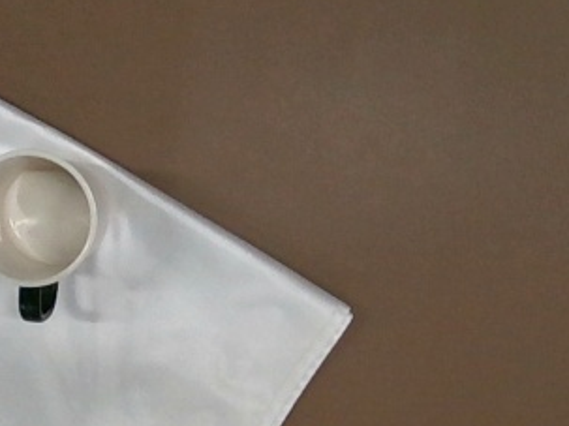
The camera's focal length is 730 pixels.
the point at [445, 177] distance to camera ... 60.4 centimeters
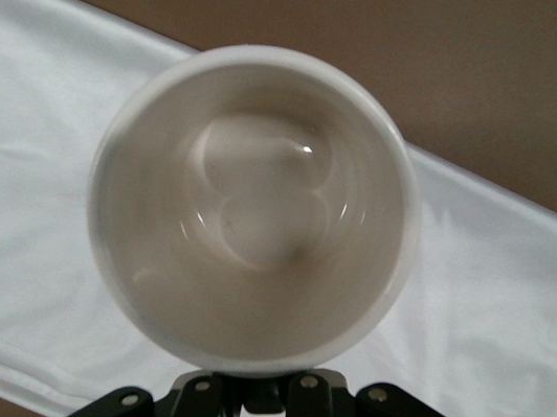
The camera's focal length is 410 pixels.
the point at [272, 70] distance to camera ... 13.3 centimeters
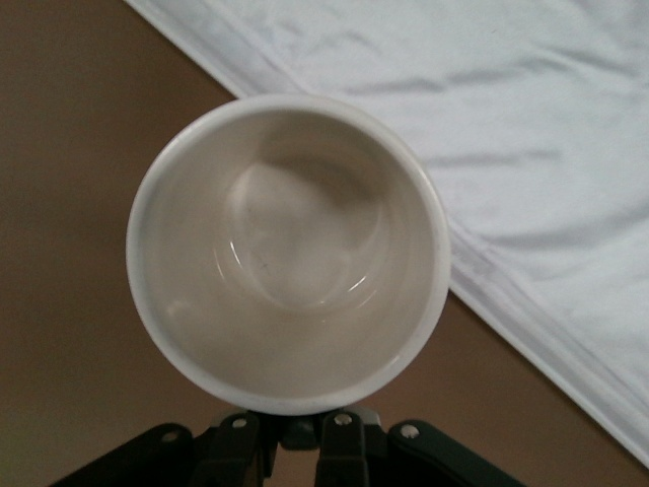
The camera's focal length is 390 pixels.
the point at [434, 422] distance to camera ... 33.7 centimeters
